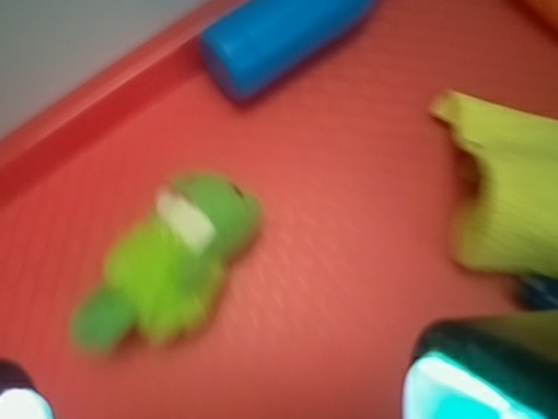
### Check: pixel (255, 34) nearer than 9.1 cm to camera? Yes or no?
No

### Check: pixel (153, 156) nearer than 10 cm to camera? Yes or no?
No

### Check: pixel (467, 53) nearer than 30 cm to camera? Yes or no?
Yes

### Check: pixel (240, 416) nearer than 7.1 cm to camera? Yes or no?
No

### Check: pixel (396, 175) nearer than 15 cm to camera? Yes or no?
No

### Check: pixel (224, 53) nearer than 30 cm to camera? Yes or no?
Yes

